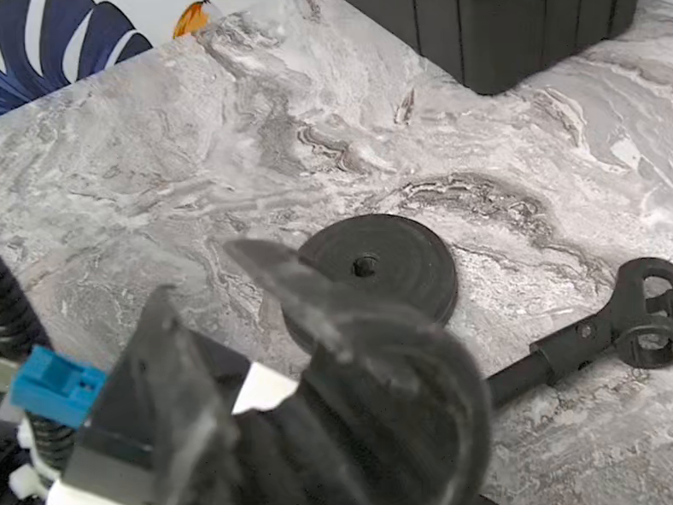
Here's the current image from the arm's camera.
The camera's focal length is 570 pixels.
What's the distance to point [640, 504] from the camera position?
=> 240 mm
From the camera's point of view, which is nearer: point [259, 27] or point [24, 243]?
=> point [24, 243]
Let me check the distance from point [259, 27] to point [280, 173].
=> 257 mm
